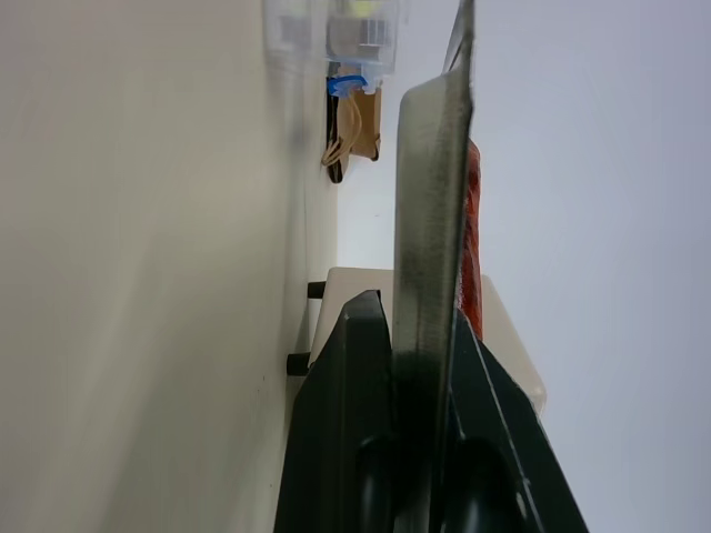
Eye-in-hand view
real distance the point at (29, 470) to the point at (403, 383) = 2 in
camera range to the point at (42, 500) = 3 in
